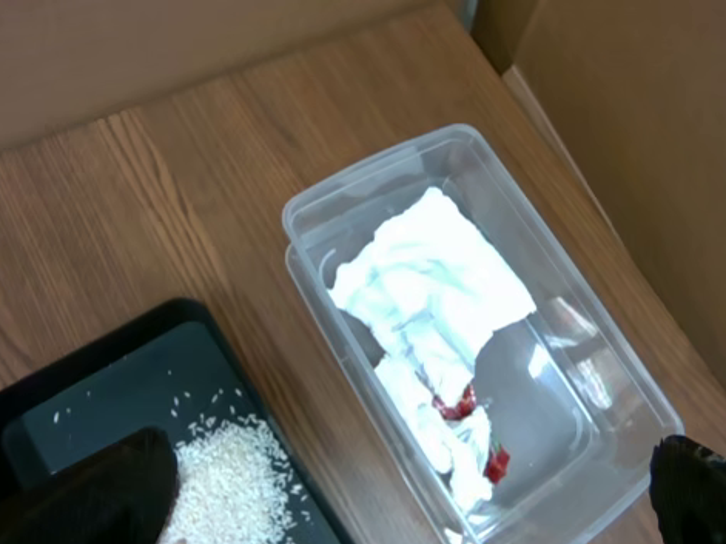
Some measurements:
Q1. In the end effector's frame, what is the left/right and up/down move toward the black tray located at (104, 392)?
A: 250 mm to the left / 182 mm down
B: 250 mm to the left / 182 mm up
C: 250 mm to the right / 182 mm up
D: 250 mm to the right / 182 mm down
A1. A

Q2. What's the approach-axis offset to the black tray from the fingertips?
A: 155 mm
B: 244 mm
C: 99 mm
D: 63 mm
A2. B

